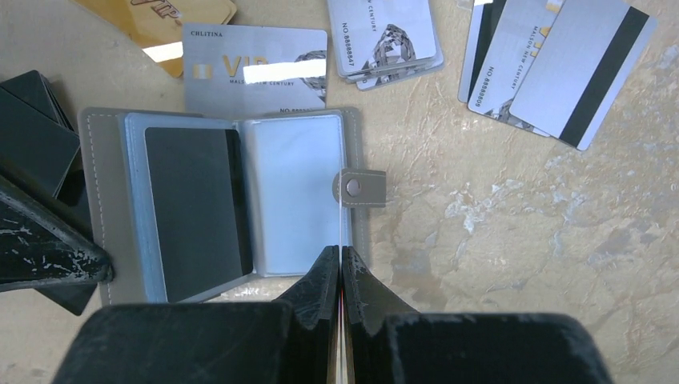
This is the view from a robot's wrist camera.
Looking at the image, the silver VIP card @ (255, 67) is positioned relative to the card holder @ (166, 235) in this vertical direction: up.
To sit at the horizontal centre of the frame, the card holder @ (166, 235) should move right.
